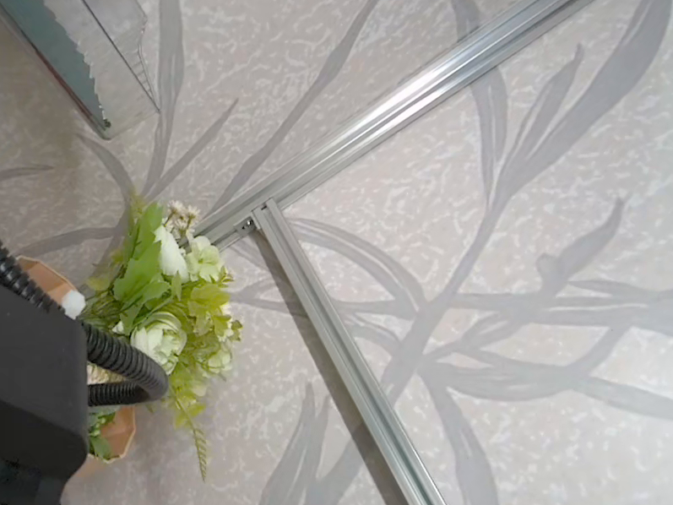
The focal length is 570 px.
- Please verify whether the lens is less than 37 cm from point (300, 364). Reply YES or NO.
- NO
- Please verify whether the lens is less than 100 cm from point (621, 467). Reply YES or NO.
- YES
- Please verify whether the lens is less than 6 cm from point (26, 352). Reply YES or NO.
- NO
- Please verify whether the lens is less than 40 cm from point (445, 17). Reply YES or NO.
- NO
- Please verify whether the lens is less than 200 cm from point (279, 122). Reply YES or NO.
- YES
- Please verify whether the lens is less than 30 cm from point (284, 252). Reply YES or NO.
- NO
